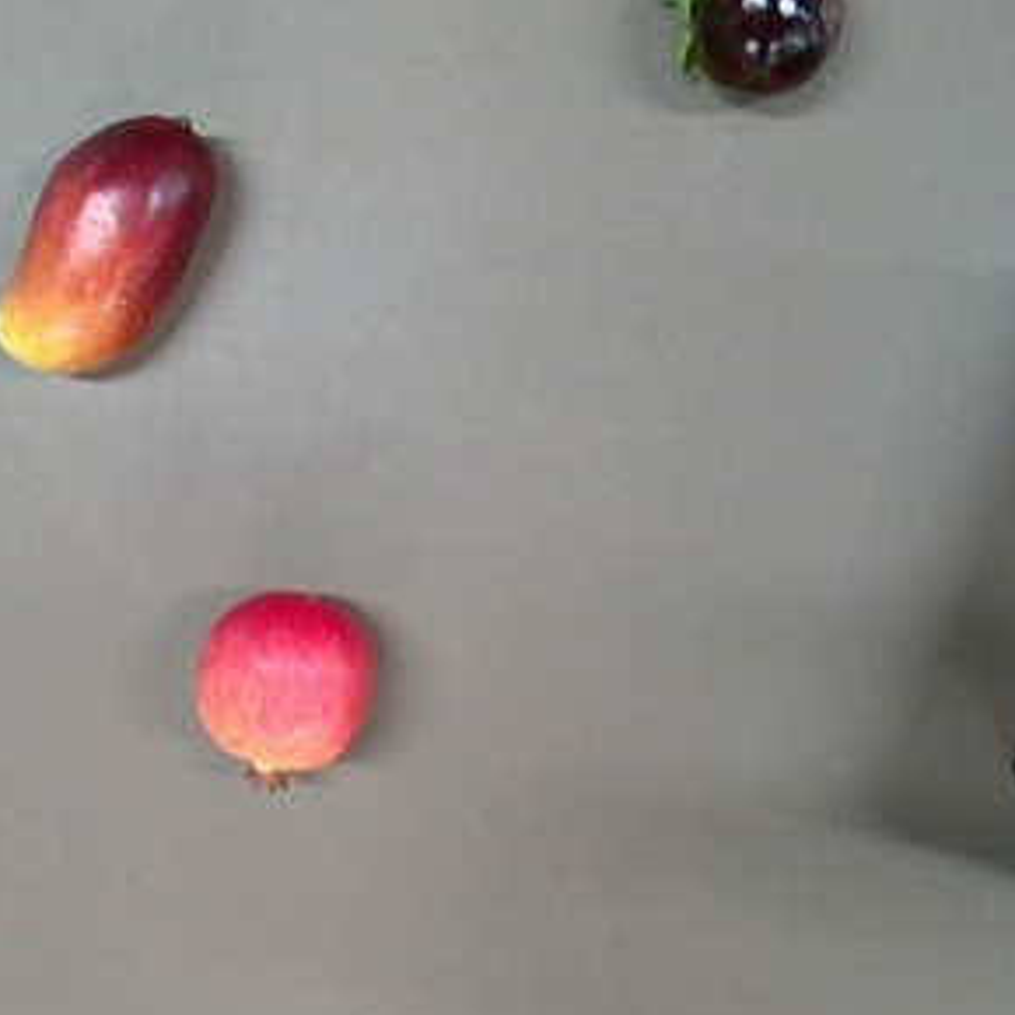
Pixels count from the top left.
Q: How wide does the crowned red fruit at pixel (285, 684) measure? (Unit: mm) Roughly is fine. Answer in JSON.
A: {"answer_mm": 78}
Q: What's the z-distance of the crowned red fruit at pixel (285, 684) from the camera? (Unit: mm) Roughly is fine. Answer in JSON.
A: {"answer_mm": 565}
